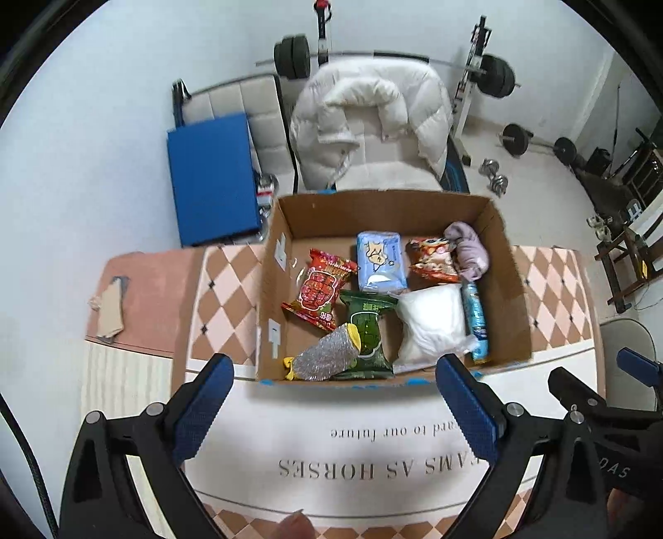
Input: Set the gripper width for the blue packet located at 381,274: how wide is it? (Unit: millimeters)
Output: approx. 71 millimeters
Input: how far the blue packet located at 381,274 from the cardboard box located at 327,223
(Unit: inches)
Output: approx. 4.6 inches
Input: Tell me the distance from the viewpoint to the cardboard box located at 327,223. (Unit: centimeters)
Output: approx. 40.0 centimeters
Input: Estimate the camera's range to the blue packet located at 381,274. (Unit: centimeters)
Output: approx. 37.1 centimeters
